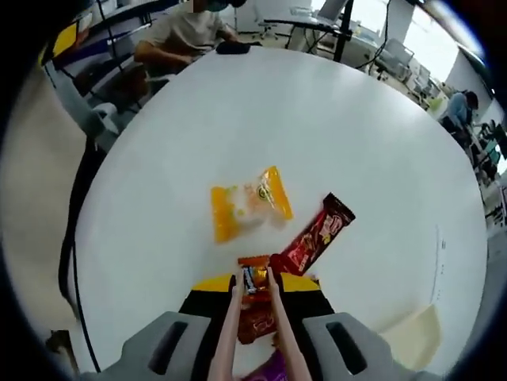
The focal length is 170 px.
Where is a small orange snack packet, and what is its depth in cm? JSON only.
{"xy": [242, 208], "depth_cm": 14.1}
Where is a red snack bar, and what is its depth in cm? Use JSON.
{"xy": [335, 216], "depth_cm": 14.4}
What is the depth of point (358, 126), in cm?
21.4
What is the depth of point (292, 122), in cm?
20.9
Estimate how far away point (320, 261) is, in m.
0.141
